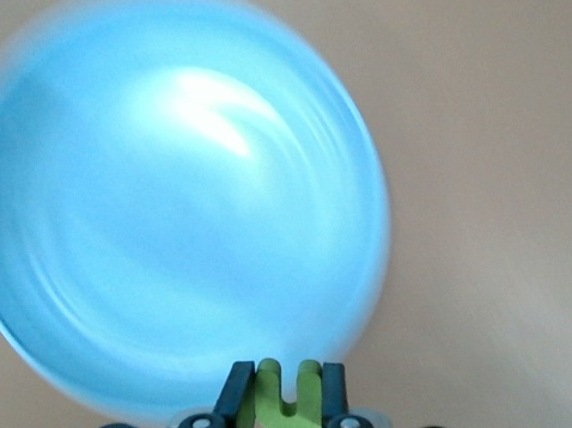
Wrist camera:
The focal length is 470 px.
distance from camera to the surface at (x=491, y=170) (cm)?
23.3 cm.
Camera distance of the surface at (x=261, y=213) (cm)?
23.3 cm.
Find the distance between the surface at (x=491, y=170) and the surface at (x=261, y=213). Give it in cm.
12.0 cm.
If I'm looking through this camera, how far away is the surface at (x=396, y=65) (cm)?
23.2 cm.
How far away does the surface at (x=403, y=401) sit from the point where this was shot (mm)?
244 mm.
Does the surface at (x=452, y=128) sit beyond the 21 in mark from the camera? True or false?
False.
